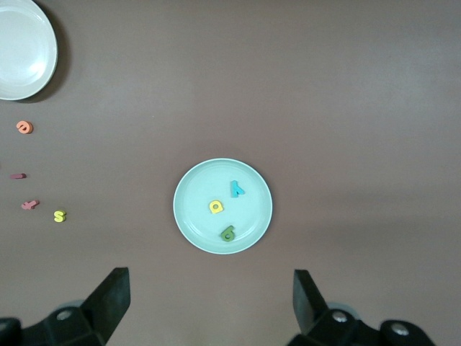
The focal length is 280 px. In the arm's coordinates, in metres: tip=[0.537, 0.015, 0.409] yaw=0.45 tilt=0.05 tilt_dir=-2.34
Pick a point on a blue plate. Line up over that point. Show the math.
Blue plate: at (227, 182)
Going straight down, the gripper lands at: (234, 177)
Error right in the picture ≈ -0.012 m
Error up in the picture ≈ -0.010 m
Picture right, in the arm's axes = (cos(yaw), sin(yaw)) = (cos(0.45), sin(0.45)) = (0.900, 0.435)
Picture up, in the arm's axes = (-sin(yaw), cos(yaw)) = (-0.435, 0.900)
Move = error right × picture right + error up × picture up = -0.012 × (0.900, 0.435) + (-0.010) × (-0.435, 0.900) = (-0.006, -0.014) m
New position = tip + move = (0.537, 0.015) + (-0.006, -0.014) = (0.531, 0.001) m
Distance to move = √((-0.006)² + (-0.014)²) = 0.015 m
Already lined up (within 0.02 m)? 0.015 < 0.02, so yes
